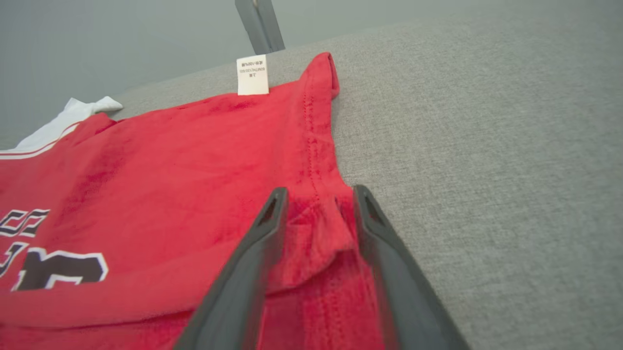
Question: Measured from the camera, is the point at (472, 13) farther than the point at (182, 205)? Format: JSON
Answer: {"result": true}

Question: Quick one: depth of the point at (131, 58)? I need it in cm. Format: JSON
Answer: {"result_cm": 56.4}

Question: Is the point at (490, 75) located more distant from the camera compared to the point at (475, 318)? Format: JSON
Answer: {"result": true}

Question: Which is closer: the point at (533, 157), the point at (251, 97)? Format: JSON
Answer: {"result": "point at (533, 157)"}

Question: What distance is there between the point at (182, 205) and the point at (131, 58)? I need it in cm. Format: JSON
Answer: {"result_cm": 62.8}

